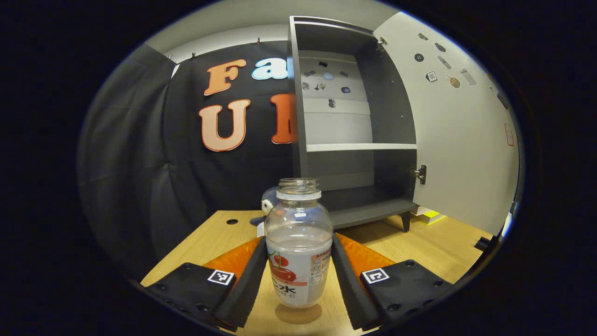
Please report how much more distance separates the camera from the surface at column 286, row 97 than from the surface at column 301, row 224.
58.7cm behind.
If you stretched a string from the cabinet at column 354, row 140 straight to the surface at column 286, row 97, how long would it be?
They're about 43.2cm apart.
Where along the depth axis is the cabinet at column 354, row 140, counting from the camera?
Looks like 59.0cm.
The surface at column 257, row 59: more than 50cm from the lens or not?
Yep
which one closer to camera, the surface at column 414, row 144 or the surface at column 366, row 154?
The surface at column 414, row 144 is nearer.
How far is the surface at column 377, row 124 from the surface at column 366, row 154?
~15.4cm
